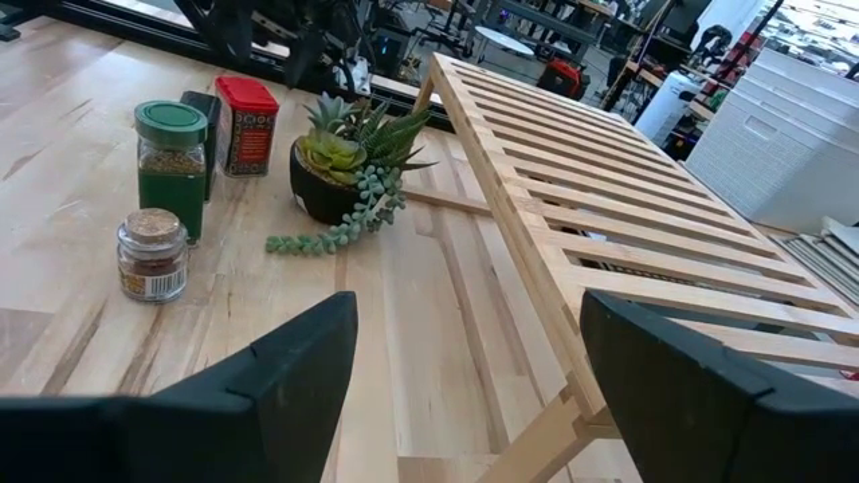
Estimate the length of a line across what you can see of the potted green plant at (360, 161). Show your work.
Real size: about 13.5 cm
Edges: (338, 246), (375, 109)
Apparent size = sqrt((375 - 338)^2 + (246 - 109)^2) = 142 px
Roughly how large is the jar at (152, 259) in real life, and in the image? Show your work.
Real size: about 6.3 cm
Edges: (152, 208), (152, 301)
Apparent size = 301 - 208 = 93 px
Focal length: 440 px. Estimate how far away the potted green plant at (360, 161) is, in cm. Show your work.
Distance = focal length * real size / apparent size = 440 * 13.5 / 142 = 41.8 cm
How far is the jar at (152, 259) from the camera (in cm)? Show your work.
Distance = focal length * real size / apparent size = 440 * 6.3 / 93 = 29.8 cm
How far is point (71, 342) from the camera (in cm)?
26.0
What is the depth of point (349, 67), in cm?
69.7
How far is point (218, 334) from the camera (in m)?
0.30
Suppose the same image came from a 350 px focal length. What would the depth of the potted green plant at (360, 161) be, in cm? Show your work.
Distance = focal length * real size / apparent size = 350 * 13.5 / 142 = 33.3 cm
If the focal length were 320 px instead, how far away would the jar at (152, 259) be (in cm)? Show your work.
Distance = focal length * real size / apparent size = 320 * 6.3 / 93 = 21.7 cm
